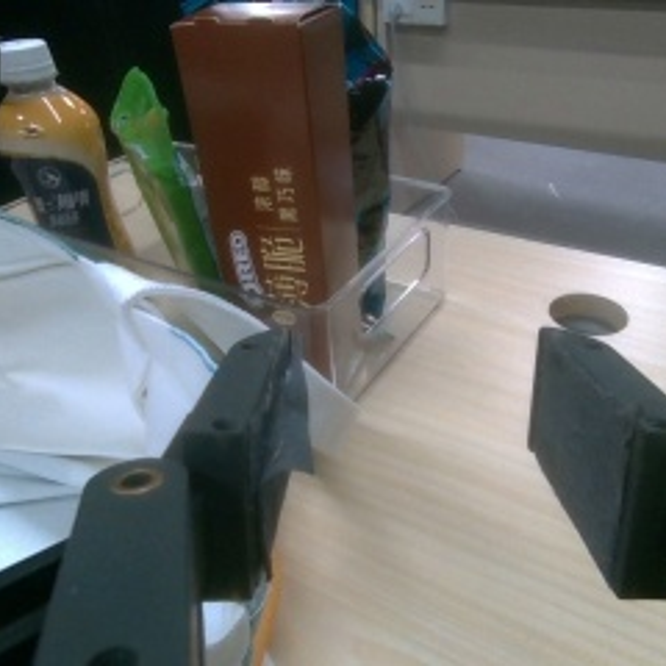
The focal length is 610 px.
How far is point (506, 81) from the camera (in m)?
1.52
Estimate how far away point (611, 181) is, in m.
2.15
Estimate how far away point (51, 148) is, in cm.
34.1
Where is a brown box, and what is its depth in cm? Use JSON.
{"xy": [259, 48], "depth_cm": 22.4}
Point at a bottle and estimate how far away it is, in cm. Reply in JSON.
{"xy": [48, 129], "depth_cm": 33.7}
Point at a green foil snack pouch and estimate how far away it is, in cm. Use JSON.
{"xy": [142, 131], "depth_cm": 29.4}
